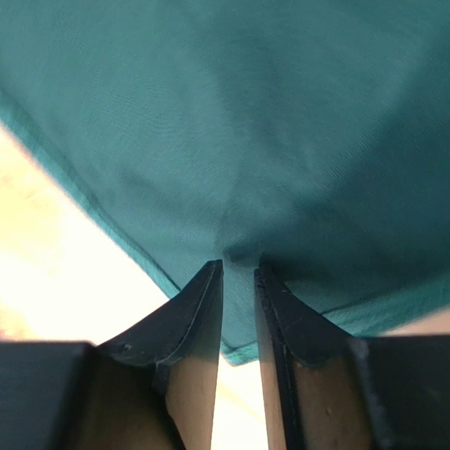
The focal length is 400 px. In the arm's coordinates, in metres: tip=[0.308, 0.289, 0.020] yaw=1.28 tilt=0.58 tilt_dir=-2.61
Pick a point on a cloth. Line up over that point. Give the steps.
Cloth: pixel (393, 142)
Spot straight below the gripper: (243, 266)
Error right in the picture: about 0.046 m
Error up in the picture: about 0.053 m
Picture right, in the arm's axes = (cos(yaw), sin(yaw)) = (cos(1.28), sin(1.28)) = (0.287, 0.958)
Picture up, in the arm's axes = (-sin(yaw), cos(yaw)) = (-0.958, 0.287)
Move = error right * picture right + error up * picture up = 0.046 * (0.287, 0.958) + 0.053 * (-0.958, 0.287) = (-0.038, 0.059) m
New position = tip + move = (0.308, 0.289) + (-0.038, 0.059) = (0.270, 0.348) m
Distance to move = sqrt((-0.038)^2 + 0.059^2) = 0.070 m
Already lined up (within 0.02 m)? 0.070 >= 0.02, so no
